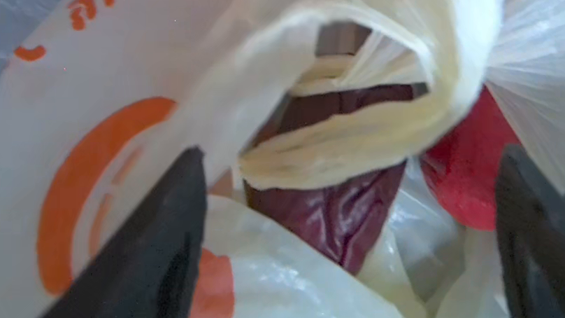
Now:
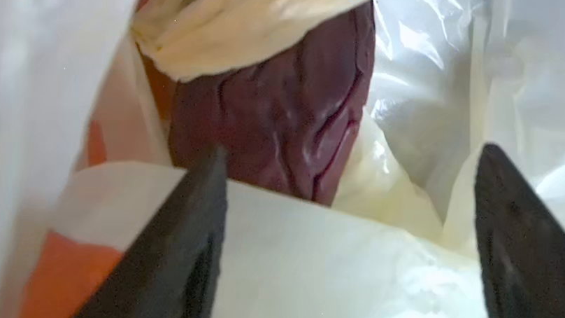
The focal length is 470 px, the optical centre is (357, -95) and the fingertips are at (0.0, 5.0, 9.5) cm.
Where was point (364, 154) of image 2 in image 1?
[382, 245]
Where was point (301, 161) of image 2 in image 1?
[337, 222]
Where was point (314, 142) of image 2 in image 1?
[346, 210]
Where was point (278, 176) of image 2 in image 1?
[319, 231]
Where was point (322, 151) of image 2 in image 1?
[352, 218]
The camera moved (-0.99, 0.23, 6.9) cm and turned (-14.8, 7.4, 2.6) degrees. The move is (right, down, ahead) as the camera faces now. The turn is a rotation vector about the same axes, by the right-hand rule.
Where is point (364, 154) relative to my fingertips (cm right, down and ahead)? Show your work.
Same point in image 1: (382, 245)
Lens distortion: small, but non-square pixels can throw off triangulation
Depth: about 17.7 cm
Right of the camera: about 0.3 cm
Down from the camera: about 8.8 cm
From the fingertips = (right, down, depth) - fingertips = (0.3, 8.8, 17.7) - (0.0, 5.0, 9.5) = (0.3, 3.8, 8.2) cm
Between the fingers? no
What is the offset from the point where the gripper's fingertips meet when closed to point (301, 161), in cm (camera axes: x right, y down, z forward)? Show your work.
Same point in image 1: (337, 222)
Lens distortion: small, but non-square pixels can throw off triangulation
Depth: about 12.8 cm
Right of the camera: about -1.5 cm
Down from the camera: about 6.5 cm
From the fingertips = (right, down, depth) - fingertips = (-1.5, 6.5, 12.8) - (0.0, 5.0, 9.5) = (-1.5, 1.5, 3.3) cm
Between the fingers? no
